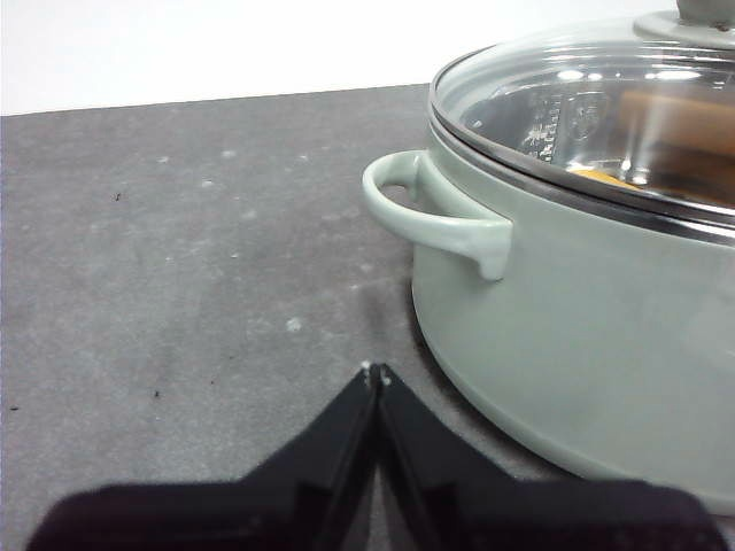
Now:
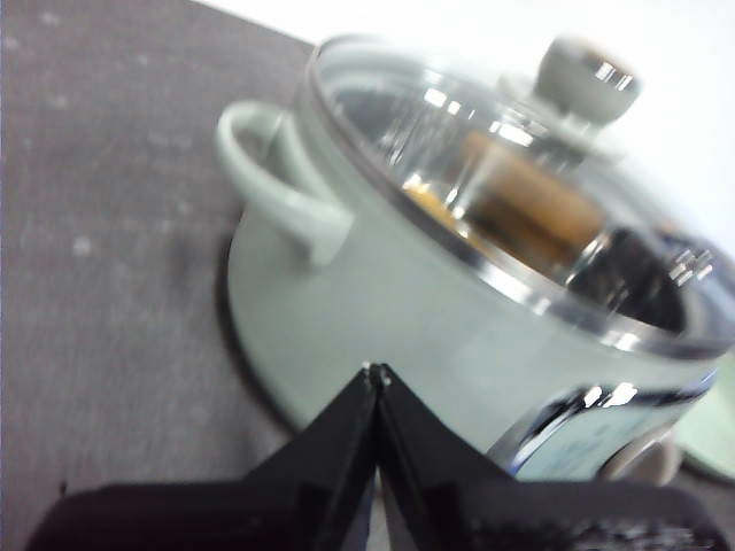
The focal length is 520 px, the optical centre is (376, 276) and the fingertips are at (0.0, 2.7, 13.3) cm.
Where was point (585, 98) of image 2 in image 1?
out of view
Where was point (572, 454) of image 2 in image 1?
out of view
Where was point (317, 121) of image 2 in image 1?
[448, 146]
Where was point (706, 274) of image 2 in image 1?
out of view
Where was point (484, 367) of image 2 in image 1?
[728, 335]
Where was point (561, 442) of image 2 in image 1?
out of view
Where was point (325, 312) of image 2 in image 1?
[517, 324]
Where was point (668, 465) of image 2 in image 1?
out of view
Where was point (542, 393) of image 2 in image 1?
out of view
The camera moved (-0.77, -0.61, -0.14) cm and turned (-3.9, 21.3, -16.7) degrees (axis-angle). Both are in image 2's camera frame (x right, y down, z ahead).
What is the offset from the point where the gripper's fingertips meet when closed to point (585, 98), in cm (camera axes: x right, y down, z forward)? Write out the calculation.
Same point in image 1: out of view, so can't triangulate
Depth ≈ 22.6 cm
Right of the camera = (x − centre x) × depth / focal length = (585 − 376) × 22.6 / 520 = 9.1 cm
Down from the camera = (y − centre y) × depth / focal length = (98 − 276) × 22.6 / 520 = -7.7 cm
From the fingertips = (right, down, depth) − fingertips = (9.1, -7.7, 22.6) − (0.0, 2.7, 13.3) = (9.1, -10.4, 9.3) cm
Between the fingers? no
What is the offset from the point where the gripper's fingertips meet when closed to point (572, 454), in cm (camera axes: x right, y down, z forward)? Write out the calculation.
Same point in image 1: out of view, so can't triangulate
Depth ≈ 19.9 cm
Right of the camera = (x − centre x) × depth / focal length = (572 − 376) × 19.9 / 520 = 7.5 cm
Down from the camera = (y − centre y) × depth / focal length = (454 − 276) × 19.9 / 520 = 6.8 cm
From the fingertips = (right, down, depth) − fingertips = (7.5, 6.8, 19.9) − (0.0, 2.7, 13.3) = (7.5, 4.1, 6.6) cm
Between the fingers? no
